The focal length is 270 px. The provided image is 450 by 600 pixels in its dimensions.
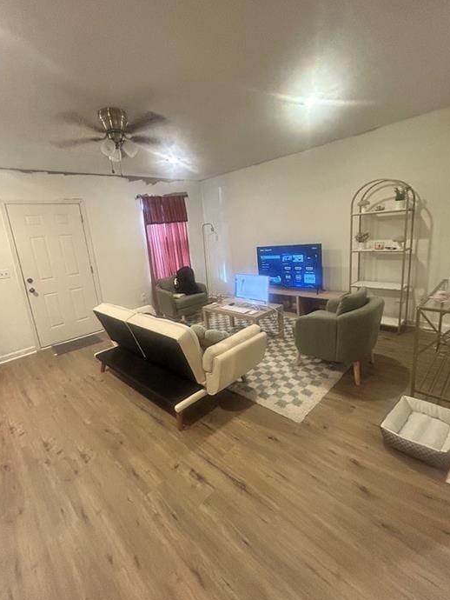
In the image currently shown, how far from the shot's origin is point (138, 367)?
2.53m

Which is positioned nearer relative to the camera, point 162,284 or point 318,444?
point 318,444

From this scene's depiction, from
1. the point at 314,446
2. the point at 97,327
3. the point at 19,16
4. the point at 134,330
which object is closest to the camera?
the point at 19,16

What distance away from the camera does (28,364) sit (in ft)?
11.5

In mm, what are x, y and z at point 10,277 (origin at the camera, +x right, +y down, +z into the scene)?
(-2956, -317, 3576)

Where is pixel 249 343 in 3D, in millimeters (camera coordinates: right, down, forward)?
(210, 364, 2332)

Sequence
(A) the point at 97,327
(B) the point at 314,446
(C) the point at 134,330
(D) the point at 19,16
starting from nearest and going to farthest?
(D) the point at 19,16 < (B) the point at 314,446 < (C) the point at 134,330 < (A) the point at 97,327

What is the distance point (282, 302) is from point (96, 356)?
302 centimetres

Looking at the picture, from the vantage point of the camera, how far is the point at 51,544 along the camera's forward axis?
1424mm

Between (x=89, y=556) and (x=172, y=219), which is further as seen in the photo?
(x=172, y=219)

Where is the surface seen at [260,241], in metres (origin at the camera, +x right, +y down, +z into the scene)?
(0.64, -1.10, 4.88)

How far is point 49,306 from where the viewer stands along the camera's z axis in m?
3.97

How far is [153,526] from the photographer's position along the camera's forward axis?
58.4 inches

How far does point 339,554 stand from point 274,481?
448mm

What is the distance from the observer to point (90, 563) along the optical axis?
1333 millimetres

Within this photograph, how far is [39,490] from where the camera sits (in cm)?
174

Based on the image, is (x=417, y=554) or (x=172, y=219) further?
(x=172, y=219)

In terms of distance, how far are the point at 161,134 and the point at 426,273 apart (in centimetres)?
347

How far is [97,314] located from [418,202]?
3.91m

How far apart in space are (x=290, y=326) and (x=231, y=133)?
104 inches

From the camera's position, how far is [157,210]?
15.9ft

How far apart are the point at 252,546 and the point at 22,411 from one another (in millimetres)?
2398

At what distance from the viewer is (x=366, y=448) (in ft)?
6.14
